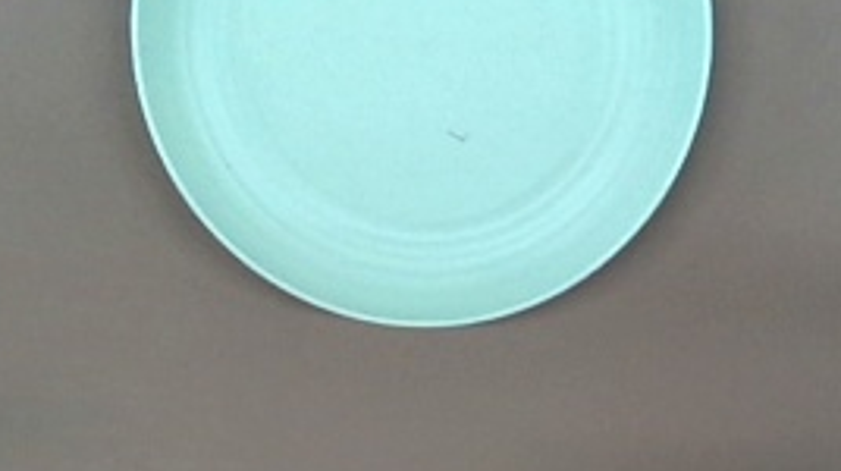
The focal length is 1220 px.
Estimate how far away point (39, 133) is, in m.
0.508
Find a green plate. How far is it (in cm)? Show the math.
Location: (425, 29)
Endpoints: (130, 29), (710, 29)
Size in the image = 710 - 130 = 580 px
True size ≈ 22.6 cm
Depth = focal length · true size / size in the image = 1220 · 22.6 / 580 = 47.5 cm
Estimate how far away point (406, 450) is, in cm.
54.9
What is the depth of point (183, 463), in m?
0.552
